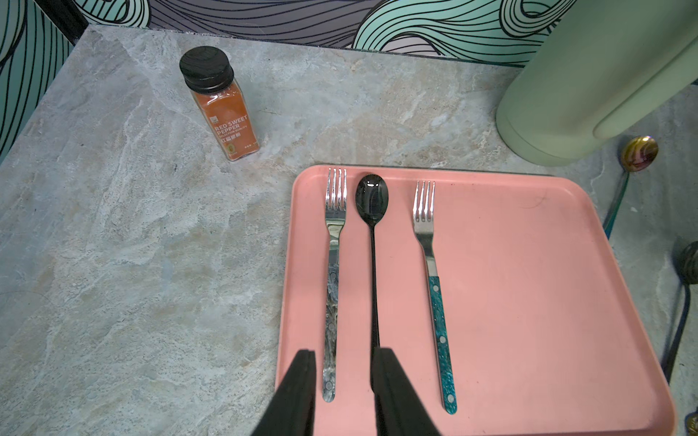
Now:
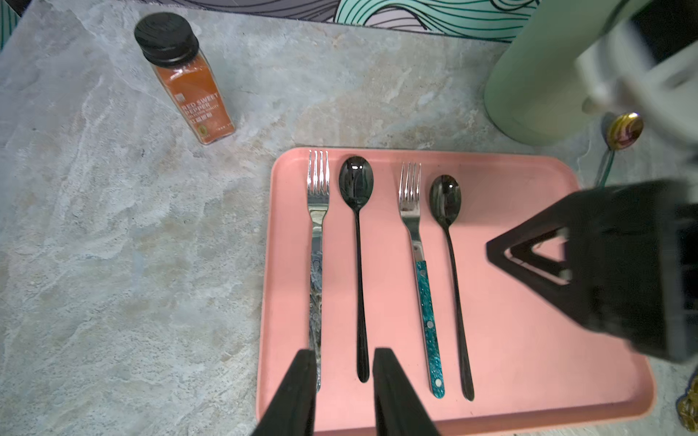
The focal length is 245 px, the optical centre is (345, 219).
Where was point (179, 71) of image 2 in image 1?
[215, 97]
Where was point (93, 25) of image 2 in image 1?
[137, 53]
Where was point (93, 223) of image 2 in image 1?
[130, 231]
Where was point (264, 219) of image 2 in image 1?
[284, 232]
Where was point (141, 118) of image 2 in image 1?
[175, 136]
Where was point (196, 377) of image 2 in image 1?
[217, 380]
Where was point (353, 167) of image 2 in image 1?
[370, 184]
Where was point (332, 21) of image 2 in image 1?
[350, 47]
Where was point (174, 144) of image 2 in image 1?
[203, 160]
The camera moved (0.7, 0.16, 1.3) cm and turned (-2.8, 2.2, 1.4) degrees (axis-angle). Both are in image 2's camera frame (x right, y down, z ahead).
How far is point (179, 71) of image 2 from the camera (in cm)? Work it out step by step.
Same point in image 1: (215, 97)
Lens distortion: small, but non-square pixels can throw off triangulation
Depth ≈ 20.8 cm
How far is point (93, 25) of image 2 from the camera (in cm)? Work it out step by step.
Same point in image 1: (137, 53)
Lens distortion: small, but non-square pixels can throw off triangulation
Depth ≈ 32.7 cm
